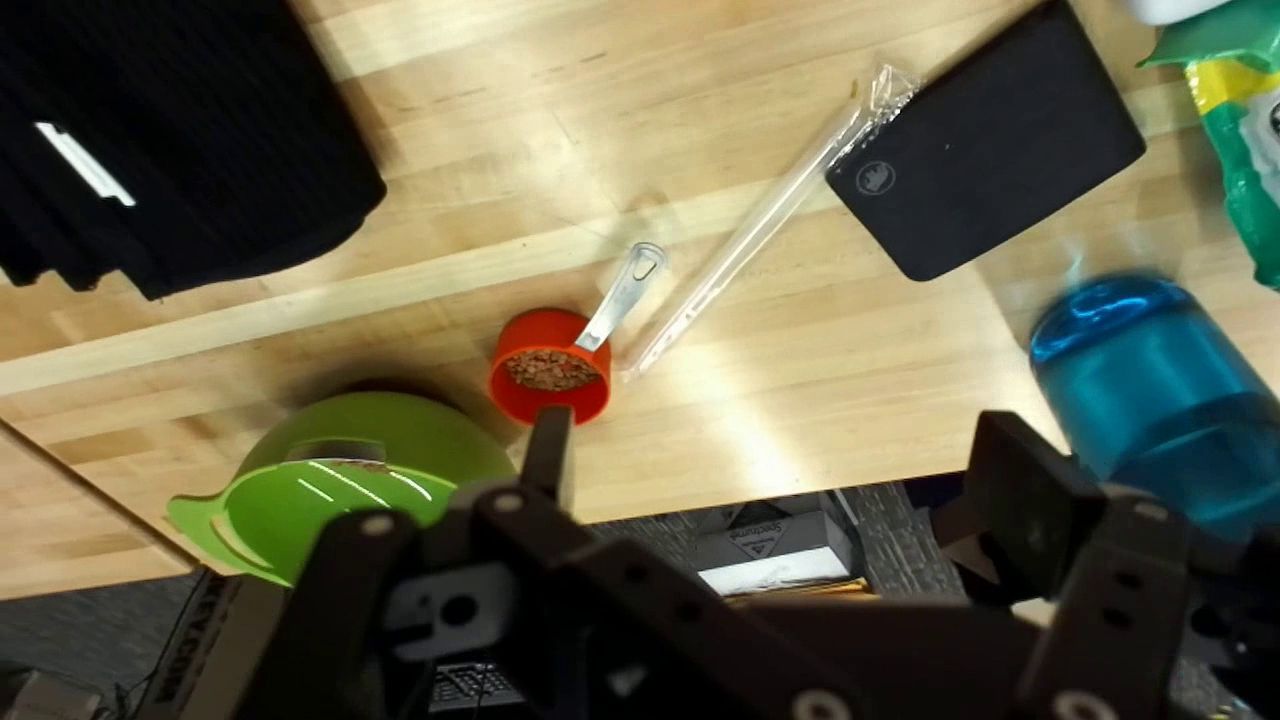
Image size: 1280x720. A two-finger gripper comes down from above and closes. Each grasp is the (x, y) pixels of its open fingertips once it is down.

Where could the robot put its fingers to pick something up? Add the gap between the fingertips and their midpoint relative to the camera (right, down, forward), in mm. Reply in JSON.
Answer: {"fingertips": [[489, 315], [625, 336]], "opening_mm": 81, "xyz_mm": [-49, -20, 435]}

